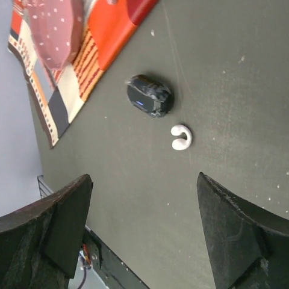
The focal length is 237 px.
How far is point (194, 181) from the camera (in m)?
0.271
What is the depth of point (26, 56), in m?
0.591
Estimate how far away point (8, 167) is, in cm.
73.1
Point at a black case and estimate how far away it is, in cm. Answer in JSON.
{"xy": [150, 96], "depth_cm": 25.6}
